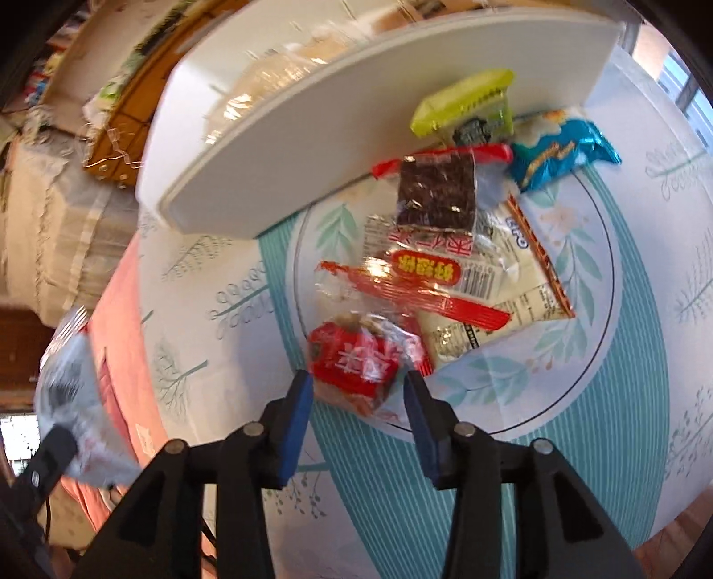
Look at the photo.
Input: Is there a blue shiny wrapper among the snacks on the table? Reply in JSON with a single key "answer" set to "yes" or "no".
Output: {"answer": "yes"}
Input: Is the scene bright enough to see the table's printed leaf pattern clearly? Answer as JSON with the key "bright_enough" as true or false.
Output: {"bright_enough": true}
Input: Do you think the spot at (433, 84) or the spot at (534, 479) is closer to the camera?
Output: spot at (534, 479)
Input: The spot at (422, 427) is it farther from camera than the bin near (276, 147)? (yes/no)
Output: no
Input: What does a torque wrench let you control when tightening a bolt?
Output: How much turning force is applied
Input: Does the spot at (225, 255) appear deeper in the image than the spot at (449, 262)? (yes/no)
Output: yes
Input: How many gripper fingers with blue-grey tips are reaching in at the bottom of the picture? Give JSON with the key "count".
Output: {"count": 2}
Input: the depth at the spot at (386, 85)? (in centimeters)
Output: 9.0
